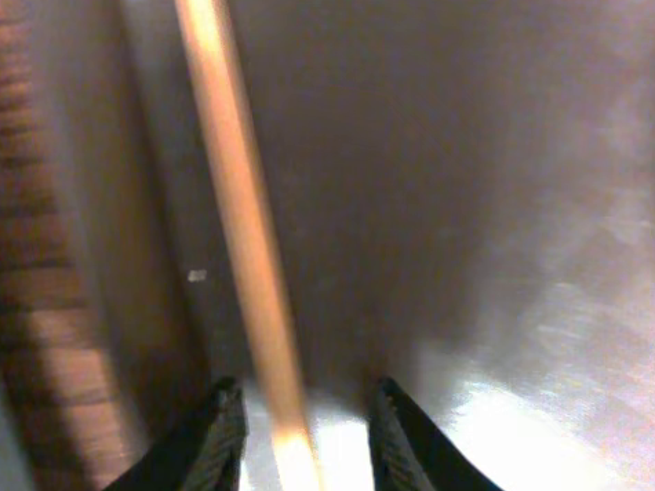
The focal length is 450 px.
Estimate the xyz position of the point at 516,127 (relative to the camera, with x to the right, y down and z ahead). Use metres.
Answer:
(0.035, -0.022, 0.084)

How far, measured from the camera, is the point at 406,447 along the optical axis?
69 mm

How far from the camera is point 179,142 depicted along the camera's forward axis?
0.087 metres

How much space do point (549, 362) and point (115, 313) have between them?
9.1 cm

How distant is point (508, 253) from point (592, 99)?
0.031 metres

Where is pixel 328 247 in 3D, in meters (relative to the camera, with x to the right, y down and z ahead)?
(0.000, 0.000, 0.090)

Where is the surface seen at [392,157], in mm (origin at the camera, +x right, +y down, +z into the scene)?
(12, -17, 86)

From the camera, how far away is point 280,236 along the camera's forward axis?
0.090 meters

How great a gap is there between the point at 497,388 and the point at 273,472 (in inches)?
2.06

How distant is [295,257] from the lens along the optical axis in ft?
0.299

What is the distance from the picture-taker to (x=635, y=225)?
0.285 feet

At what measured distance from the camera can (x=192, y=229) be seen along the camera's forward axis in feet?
0.298

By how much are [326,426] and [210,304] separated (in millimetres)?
37

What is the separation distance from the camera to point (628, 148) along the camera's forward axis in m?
0.084

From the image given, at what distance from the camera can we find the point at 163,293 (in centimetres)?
9.3

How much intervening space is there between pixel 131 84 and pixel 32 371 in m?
0.070

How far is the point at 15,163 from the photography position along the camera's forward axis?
0.294 ft

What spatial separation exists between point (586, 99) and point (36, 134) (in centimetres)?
10.7
